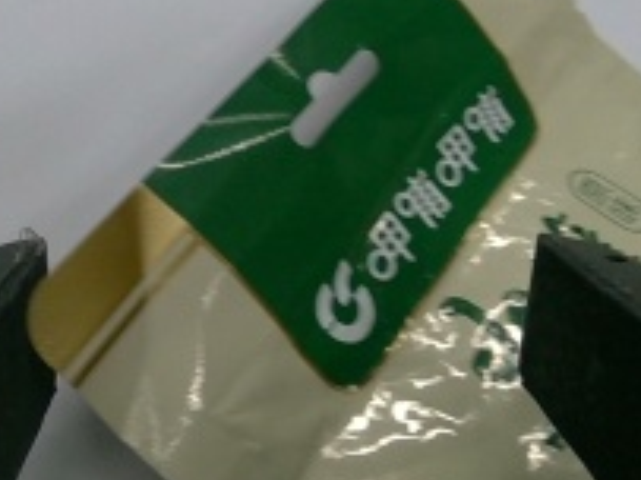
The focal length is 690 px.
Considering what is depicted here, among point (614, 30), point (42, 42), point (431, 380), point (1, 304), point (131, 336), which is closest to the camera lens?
point (1, 304)

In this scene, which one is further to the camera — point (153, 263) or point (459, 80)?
point (459, 80)

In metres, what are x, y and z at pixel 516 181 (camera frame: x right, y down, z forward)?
(0.039, -0.012, 0.146)

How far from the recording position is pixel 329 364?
0.360ft

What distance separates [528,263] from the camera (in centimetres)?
13.6

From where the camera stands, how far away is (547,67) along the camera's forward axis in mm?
154

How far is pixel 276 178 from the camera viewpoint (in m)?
0.108

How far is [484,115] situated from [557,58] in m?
0.032

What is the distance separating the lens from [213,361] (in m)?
0.099

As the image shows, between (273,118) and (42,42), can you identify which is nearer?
(273,118)

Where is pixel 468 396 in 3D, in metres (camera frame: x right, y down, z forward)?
(0.024, 0.026, 0.118)

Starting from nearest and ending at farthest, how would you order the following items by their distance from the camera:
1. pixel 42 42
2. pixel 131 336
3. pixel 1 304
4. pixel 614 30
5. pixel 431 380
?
pixel 1 304
pixel 131 336
pixel 431 380
pixel 42 42
pixel 614 30

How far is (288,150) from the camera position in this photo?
110mm

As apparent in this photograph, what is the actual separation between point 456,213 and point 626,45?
7.2cm

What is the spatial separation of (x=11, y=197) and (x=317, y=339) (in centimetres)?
7.0

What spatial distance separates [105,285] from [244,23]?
0.091 m

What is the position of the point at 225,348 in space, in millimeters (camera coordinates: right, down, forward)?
(-14, 16, 100)

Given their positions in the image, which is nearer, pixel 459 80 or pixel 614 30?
pixel 459 80

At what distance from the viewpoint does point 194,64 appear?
15.3cm

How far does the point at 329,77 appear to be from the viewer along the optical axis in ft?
0.382

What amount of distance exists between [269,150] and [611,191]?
78 millimetres

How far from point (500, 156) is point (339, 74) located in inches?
1.56

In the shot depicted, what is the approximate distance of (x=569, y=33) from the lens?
0.159 meters
